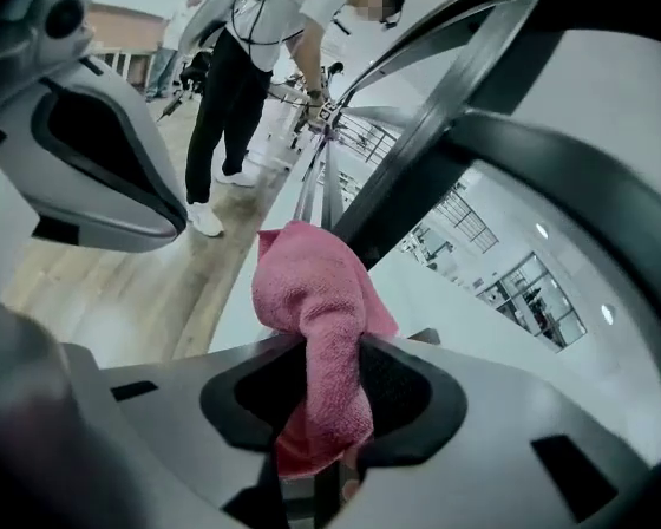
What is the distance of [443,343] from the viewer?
143.1cm

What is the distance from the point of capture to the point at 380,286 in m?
2.511

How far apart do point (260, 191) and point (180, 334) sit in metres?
1.149

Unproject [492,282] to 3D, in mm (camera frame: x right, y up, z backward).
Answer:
(6558, -891, -5850)

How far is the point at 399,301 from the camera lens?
209.9 centimetres

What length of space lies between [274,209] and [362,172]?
3.877m

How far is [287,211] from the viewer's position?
44.72 inches

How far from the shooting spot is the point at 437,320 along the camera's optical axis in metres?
1.578

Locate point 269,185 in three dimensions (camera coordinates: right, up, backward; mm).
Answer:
(-532, 676, -1425)

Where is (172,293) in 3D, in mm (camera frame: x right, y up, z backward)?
(-628, -130, -584)

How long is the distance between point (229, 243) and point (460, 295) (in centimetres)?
187.8

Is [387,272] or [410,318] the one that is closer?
[410,318]

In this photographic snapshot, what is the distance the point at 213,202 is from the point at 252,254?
542mm

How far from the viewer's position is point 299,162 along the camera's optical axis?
72.50 inches

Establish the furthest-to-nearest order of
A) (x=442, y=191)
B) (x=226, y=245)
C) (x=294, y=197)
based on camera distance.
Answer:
(x=294, y=197)
(x=226, y=245)
(x=442, y=191)

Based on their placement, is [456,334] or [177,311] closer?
[177,311]

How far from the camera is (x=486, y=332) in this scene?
1133 millimetres

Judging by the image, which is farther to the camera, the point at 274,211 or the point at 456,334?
the point at 456,334

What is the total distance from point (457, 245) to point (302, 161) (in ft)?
21.104

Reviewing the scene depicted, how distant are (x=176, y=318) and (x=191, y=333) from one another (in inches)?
3.34

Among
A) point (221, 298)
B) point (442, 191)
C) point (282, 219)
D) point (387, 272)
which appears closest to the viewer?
point (442, 191)

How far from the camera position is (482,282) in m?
6.257

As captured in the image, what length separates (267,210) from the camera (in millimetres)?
1206
